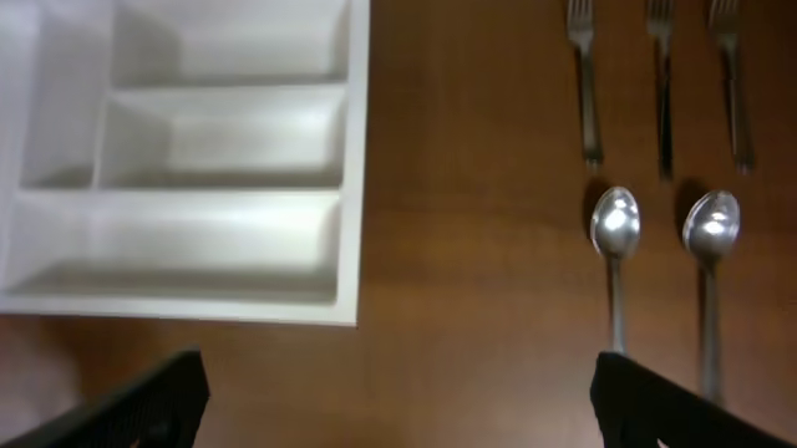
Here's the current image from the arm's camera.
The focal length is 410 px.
- In this view, are the fingertips located to the right of the fork seen at (593, 153)? True or false?
- false
- Up or down in the image: which way must the fork seen at (593, 153) move to reach the silver utensil seen at (712, 223)?
- down
- moving the gripper 0.47 metres forward: do the fingertips end up past the silver utensil seen at (712, 223)? True or false?
- true
- Say right or left: where is the silver utensil seen at (712, 223) relative to the gripper jaws in the photo?
- right
